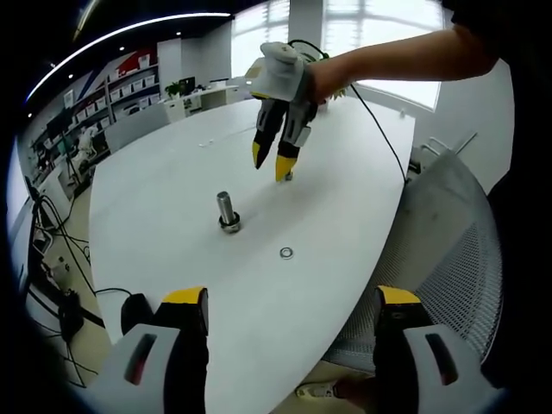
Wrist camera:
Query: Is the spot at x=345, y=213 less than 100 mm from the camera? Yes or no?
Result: No
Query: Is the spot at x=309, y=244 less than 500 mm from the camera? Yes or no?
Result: Yes
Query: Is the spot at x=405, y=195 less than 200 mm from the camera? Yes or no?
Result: No
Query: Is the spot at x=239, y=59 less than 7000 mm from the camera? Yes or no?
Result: Yes
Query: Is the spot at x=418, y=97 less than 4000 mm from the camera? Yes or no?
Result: Yes
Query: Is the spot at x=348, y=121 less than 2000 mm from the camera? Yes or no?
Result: Yes
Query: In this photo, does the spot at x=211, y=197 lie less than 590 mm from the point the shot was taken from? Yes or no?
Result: Yes
